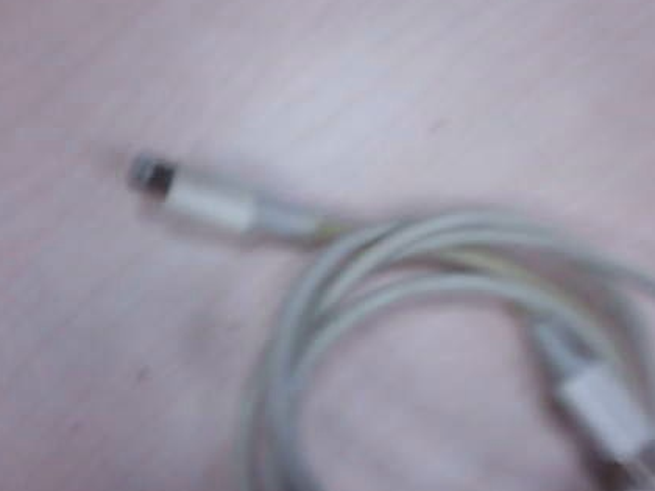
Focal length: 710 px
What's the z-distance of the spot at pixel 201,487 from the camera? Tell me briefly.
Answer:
Depth: 0.129m.
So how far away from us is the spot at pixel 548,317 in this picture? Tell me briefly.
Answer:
0.137m or so.
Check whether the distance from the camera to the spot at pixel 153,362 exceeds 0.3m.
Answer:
no
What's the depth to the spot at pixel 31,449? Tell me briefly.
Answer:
Somewhere near 0.127m.
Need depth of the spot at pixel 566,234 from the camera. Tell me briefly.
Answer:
It's roughly 0.140m from the lens.
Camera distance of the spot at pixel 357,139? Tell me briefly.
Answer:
Roughly 0.140m.
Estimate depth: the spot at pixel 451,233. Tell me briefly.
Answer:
Roughly 0.135m.
